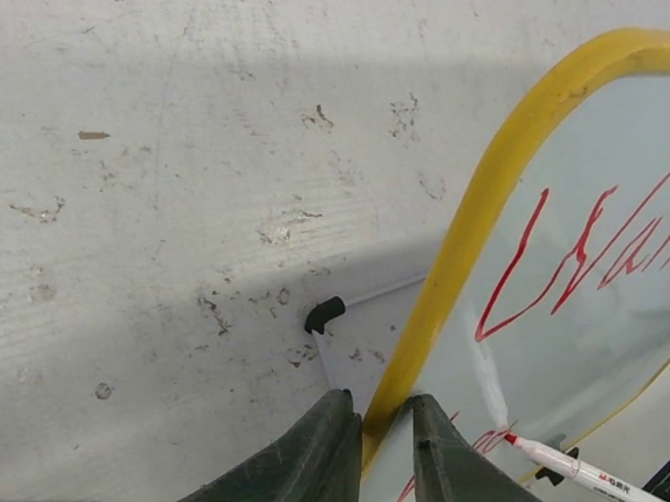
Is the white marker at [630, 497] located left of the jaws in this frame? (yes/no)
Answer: no
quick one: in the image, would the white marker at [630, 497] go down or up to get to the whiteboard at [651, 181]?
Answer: up
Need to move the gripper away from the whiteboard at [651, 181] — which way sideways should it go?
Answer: left
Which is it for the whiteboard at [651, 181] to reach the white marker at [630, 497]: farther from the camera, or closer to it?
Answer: farther
